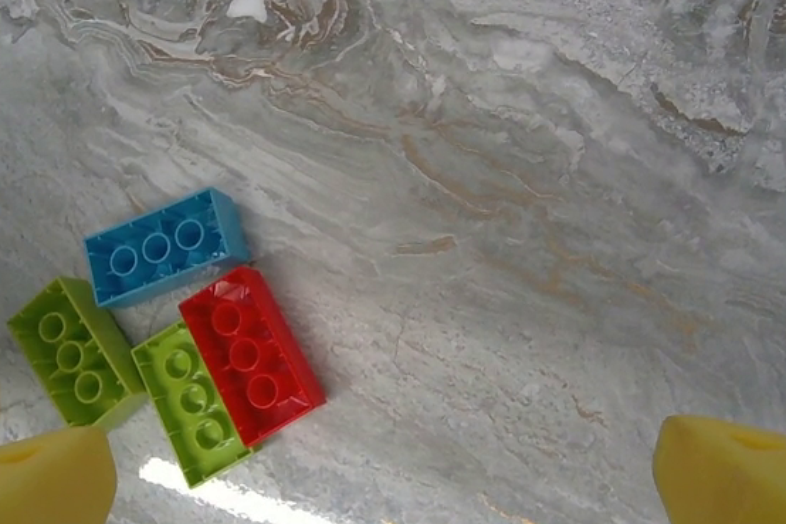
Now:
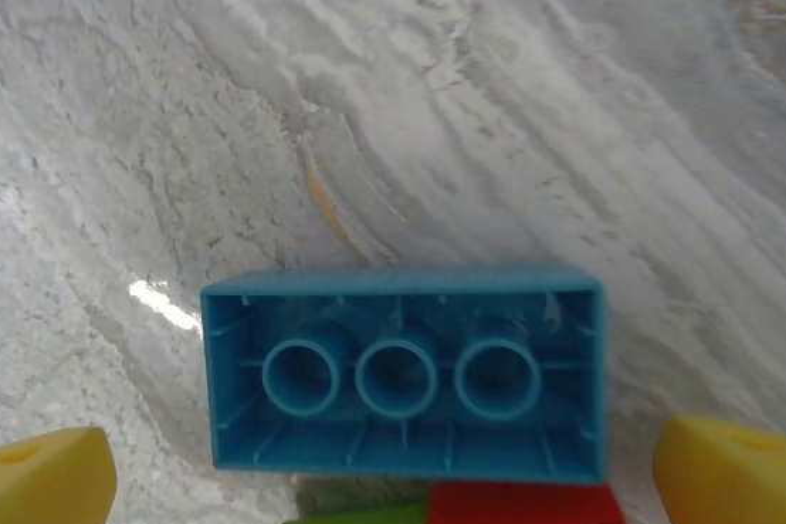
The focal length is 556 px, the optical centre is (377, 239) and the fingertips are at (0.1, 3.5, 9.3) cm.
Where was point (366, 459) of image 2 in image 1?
[150, 281]
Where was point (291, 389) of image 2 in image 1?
[121, 267]
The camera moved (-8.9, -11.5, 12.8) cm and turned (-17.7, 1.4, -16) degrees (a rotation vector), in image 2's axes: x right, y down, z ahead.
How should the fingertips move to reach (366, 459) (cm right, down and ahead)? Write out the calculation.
In image 1: (150, 281)
Lens distortion: small
Corrected for the turn = (150, 281) rotated by (17.7, -1.4, 16) degrees = (146, 38)
Parallax in y = 38 − 459 = -421 px
Pixels from centre = 38 − 239 = -201 px
Depth = (focal length × move down − pixels from centre × move ahead) ÷ parallax = (556 × (-11.5) − (-201) × 12.8) ÷ (-421) = (-6394 − (-2572.8)) ÷ (-421) = -3821.2 ÷ (-421) = 9.1 cm
Right of the camera = (x − centre x) × depth ÷ focal length = (366 − 377) × 9.1 ÷ 556 = -0.2 cm
Down from the camera = (y − centre y) × depth ÷ focal length = (459 − 239) × 9.1 ÷ 556 = 3.6 cm
From the fingertips = (right, down, depth) − fingertips = (-0.2, 3.6, 9.1) − (0.1, 3.5, 9.3) = (-0.3, 0.1, -0.2) cm
If I closed now, would that point be between the fingertips? yes
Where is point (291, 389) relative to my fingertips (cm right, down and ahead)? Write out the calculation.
In image 1: (121, 267)
Lens distortion: small
Corrected for the turn = (121, 267) rotated by (17.7, -1.4, 16) degrees = (117, 13)
Parallax in y = 13 − 389 = -376 px
Pixels from centre = 13 − 239 = -226 px
Depth = (focal length × move down − pixels from centre × move ahead) ÷ parallax = (556 × (-11.5) − (-226) × 12.8) ÷ (-376) = (-6394 − (-2892.8)) ÷ (-376) = -3501.2 ÷ (-376) = 9.3 cm
Right of the camera = (x − centre x) × depth ÷ focal length = (291 − 377) × 9.3 ÷ 556 = -1.4 cm
Down from the camera = (y − centre y) × depth ÷ focal length = (389 − 239) × 9.3 ÷ 556 = 2.5 cm
From the fingertips = (right, down, depth) − fingertips = (-1.4, 2.5, 9.3) − (0.1, 3.5, 9.3) = (-1.5, -1.0, 0.0) cm
If I closed now, would that point be between the fingertips? yes
